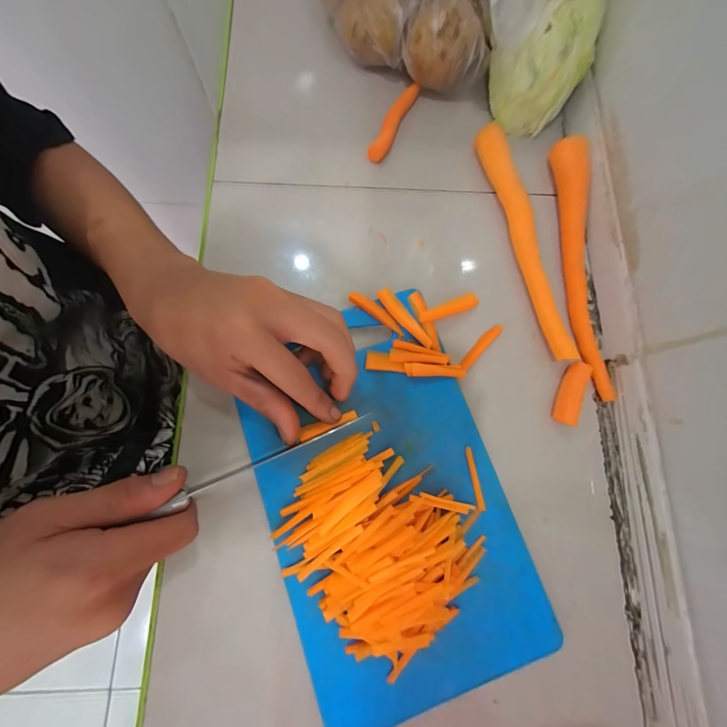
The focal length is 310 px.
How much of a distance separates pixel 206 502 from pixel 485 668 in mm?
195

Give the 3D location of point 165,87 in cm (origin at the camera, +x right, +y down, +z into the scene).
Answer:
(-26.2, -36.6, 41.0)

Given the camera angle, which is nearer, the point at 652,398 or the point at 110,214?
the point at 652,398

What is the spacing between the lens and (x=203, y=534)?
0.200 meters

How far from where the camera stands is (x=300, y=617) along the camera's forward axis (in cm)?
18.3

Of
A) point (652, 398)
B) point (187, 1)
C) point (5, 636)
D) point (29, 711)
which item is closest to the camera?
point (5, 636)

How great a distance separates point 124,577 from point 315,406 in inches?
4.63

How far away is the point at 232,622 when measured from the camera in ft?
0.656

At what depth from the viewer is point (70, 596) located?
12.9 cm

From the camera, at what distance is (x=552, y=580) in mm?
203

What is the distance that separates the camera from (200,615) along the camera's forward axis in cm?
19.7

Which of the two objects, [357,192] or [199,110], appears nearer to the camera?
[357,192]

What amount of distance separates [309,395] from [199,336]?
67mm

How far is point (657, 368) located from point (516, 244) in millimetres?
126

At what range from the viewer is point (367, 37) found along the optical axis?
249 millimetres

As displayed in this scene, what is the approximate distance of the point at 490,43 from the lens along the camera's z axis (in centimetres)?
25.1

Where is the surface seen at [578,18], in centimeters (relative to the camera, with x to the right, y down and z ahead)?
(15.0, -24.2, 21.7)

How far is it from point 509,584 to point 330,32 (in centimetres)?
46.7

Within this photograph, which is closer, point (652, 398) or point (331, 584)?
point (331, 584)

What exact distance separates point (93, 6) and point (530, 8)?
462 millimetres

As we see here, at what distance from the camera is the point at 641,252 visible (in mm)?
208

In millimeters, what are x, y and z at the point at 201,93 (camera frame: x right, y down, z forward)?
(-218, -363, 417)

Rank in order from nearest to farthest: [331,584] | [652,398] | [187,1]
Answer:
[331,584]
[652,398]
[187,1]
